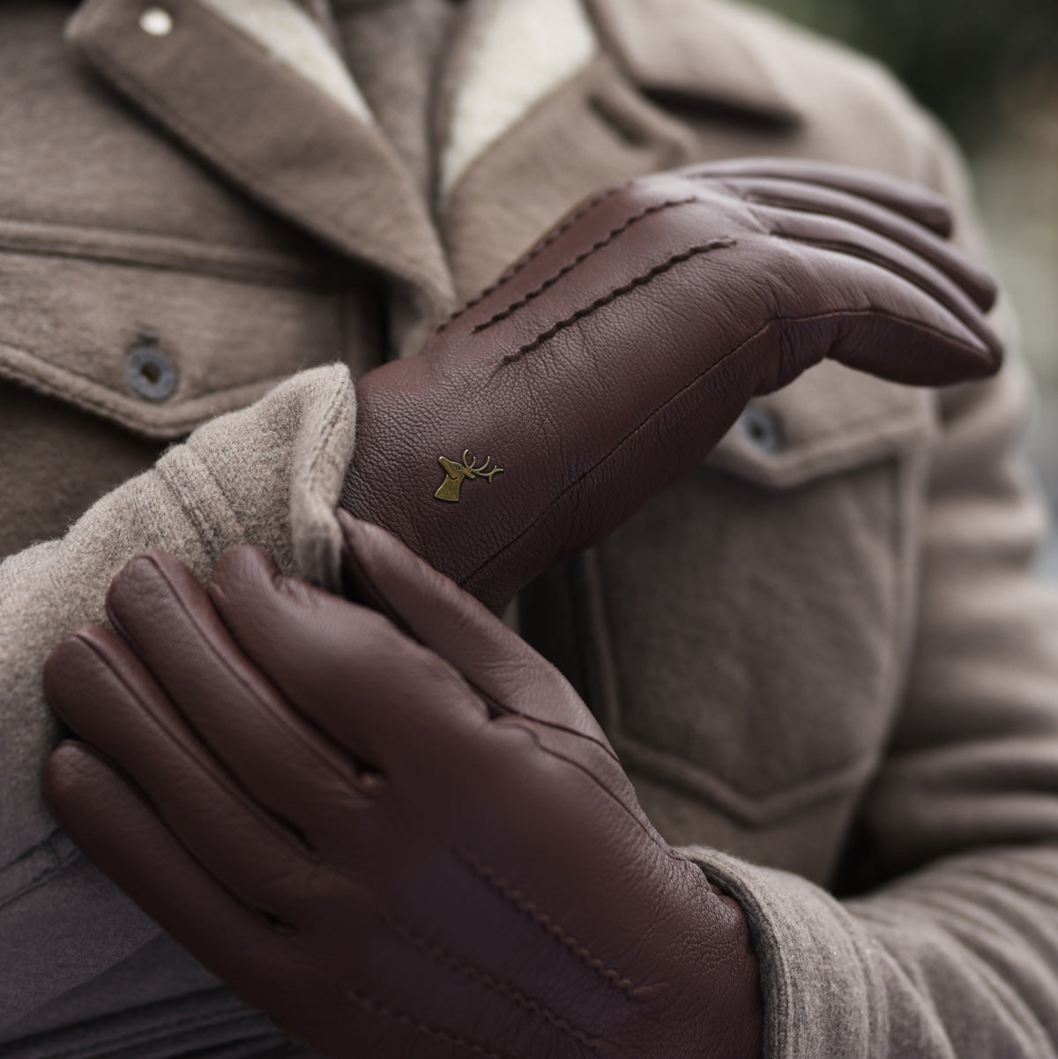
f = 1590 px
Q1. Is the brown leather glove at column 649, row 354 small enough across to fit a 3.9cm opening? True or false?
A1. False.

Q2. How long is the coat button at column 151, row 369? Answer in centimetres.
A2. 2.2cm.

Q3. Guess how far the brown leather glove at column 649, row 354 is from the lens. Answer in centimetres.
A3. 46.5cm.

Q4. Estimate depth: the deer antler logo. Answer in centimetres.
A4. 44.8cm.

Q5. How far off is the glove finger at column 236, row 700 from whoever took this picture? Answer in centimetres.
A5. 41.0cm.

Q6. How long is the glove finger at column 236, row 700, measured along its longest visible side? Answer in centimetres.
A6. 8.8cm.

